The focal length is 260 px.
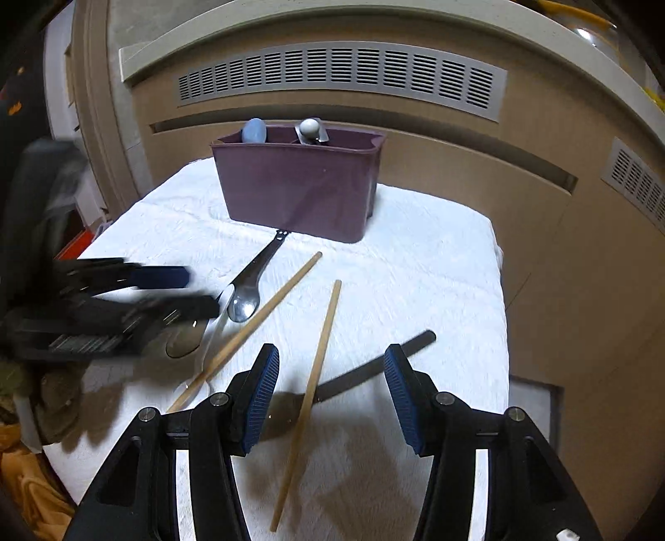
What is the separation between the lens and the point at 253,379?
0.290ft

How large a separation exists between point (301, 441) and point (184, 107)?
605 mm

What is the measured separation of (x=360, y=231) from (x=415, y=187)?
0.526ft

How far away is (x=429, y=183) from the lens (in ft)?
1.13

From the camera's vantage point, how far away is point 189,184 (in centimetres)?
39.6

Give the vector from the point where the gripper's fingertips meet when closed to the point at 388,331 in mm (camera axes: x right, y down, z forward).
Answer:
(46, 3, 74)

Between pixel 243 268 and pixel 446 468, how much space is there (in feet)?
0.80

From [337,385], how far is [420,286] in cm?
12.5

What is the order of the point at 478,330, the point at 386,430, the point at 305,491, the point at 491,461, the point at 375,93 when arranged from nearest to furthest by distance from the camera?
the point at 491,461 < the point at 305,491 < the point at 386,430 < the point at 478,330 < the point at 375,93

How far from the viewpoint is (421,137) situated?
0.30 m

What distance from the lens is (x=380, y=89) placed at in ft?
0.89

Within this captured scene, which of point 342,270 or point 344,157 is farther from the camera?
point 342,270

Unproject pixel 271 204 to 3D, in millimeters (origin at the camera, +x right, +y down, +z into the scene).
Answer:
(-67, -87, 271)

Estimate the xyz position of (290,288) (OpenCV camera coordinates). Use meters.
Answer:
(-0.037, 0.005, 0.232)

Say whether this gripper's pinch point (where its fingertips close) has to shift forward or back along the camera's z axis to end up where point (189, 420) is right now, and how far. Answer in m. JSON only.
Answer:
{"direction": "back", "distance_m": 0.063}

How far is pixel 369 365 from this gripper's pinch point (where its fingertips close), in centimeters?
6.4

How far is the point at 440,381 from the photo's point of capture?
0.17 meters

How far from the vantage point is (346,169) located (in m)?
0.21

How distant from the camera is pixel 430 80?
0.24 metres

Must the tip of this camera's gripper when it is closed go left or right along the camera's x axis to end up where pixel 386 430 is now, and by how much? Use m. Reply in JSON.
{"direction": "right", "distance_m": 0.036}

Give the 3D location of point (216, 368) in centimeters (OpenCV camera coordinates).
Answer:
(-8.9, 6.7, 17.8)

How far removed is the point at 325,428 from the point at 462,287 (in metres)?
0.18

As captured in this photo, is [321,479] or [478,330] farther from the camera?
[478,330]

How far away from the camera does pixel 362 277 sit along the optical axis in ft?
0.80

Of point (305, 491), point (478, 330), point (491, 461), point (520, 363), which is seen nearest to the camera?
point (491, 461)

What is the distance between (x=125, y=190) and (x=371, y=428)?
0.77m

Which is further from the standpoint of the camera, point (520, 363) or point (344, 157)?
point (520, 363)
